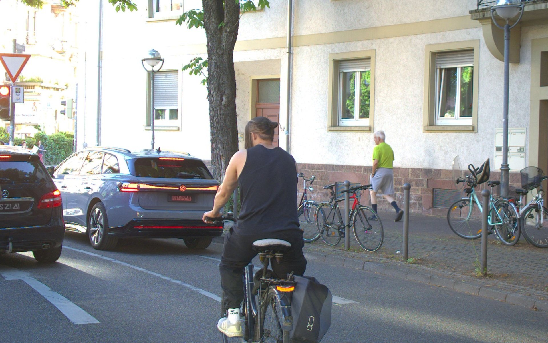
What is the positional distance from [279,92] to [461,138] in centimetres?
741

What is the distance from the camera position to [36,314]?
8.97 meters

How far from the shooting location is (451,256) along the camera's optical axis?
45.4 feet

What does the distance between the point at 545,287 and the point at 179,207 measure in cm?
542

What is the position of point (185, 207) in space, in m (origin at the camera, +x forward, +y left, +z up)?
(14.12, 1.25, -0.56)

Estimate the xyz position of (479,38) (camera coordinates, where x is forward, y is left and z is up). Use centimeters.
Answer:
(1940, -412, 256)

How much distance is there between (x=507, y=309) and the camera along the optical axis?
9946 mm

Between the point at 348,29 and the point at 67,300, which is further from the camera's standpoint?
the point at 348,29

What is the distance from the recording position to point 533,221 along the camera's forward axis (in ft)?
48.5

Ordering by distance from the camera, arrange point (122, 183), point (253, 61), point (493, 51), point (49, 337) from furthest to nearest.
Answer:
point (253, 61), point (493, 51), point (122, 183), point (49, 337)

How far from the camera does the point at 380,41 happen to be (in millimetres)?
21698

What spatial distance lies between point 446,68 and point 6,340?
1416 centimetres

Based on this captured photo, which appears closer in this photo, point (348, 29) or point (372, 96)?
point (348, 29)

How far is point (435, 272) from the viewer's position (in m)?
12.4

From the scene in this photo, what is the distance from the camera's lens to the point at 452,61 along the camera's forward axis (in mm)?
20198

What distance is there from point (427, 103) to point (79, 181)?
26.8 ft

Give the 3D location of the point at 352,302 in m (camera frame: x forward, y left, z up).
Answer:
(10.04, -0.82, -1.37)

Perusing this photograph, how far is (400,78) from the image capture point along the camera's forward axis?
2125 cm

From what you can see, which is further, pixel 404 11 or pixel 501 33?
pixel 404 11

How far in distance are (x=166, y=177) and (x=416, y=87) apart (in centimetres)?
841

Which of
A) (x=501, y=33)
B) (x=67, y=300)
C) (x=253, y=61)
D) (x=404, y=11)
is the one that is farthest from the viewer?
(x=253, y=61)

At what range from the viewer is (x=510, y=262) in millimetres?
12976

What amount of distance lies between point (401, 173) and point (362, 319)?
411 inches
